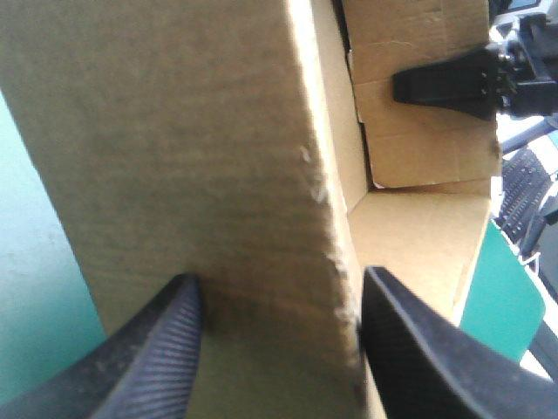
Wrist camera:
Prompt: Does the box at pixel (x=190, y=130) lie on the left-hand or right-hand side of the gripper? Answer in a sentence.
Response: With respect to the fingers, the box at pixel (x=190, y=130) is located on the left.

